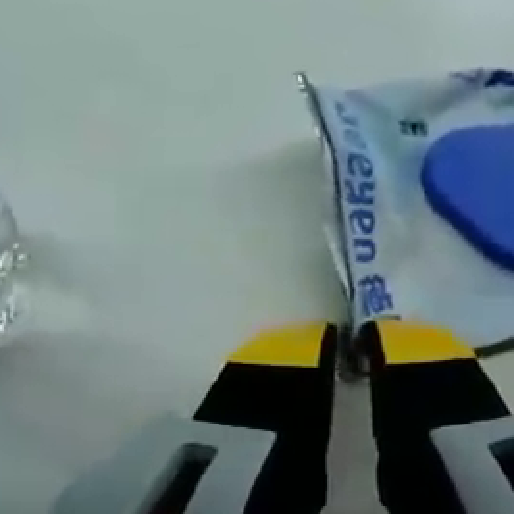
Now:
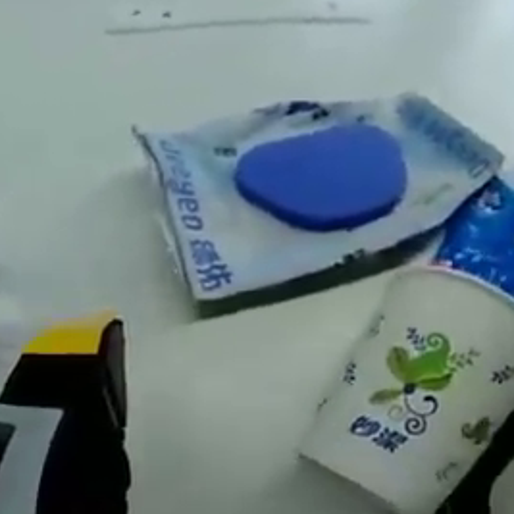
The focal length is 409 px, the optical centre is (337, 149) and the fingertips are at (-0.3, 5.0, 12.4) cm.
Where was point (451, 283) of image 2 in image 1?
out of view
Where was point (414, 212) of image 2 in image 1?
out of view
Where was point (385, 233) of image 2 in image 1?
out of view
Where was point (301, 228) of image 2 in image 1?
[499, 266]
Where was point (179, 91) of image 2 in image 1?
[342, 36]
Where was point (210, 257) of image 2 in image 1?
[380, 302]
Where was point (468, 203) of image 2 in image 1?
out of view
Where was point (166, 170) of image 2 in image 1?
[340, 152]
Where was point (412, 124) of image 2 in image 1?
out of view
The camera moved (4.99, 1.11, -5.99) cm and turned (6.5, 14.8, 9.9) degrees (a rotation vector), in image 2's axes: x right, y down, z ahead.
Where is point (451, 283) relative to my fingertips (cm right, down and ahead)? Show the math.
Same point in image 1: out of view, so can't triangulate
Estimated depth ≈ 13.6 cm
Right of the camera ≈ 4.1 cm
Down from the camera ≈ 4.8 cm
Offset = (right, down, depth) - fingertips = (4.1, 4.8, 13.6) - (-0.3, 5.0, 12.4) = (4.4, -0.2, 1.2) cm
Between the fingers? maybe
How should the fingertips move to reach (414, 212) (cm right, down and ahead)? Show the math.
Same point in image 1: out of view, so can't triangulate
Estimated depth ≈ 22.9 cm
Right of the camera = (x - centre x) × depth / focal length = (414 - 337) × 22.9 / 409 = 4.3 cm
Down from the camera = (y - centre y) × depth / focal length = (212 - 149) × 22.9 / 409 = 3.5 cm
Offset = (right, down, depth) - fingertips = (4.3, 3.5, 22.9) - (-0.3, 5.0, 12.4) = (4.6, -1.5, 10.5) cm
Between the fingers? no
